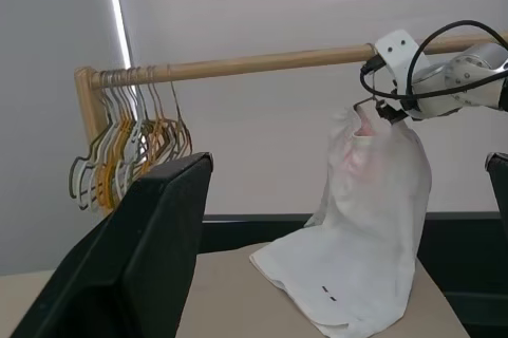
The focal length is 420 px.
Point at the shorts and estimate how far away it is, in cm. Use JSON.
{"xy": [369, 220], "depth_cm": 64.7}
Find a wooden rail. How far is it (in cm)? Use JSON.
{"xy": [289, 58], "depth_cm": 70.6}
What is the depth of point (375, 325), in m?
0.500
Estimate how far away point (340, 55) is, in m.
0.678
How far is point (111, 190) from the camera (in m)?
0.631
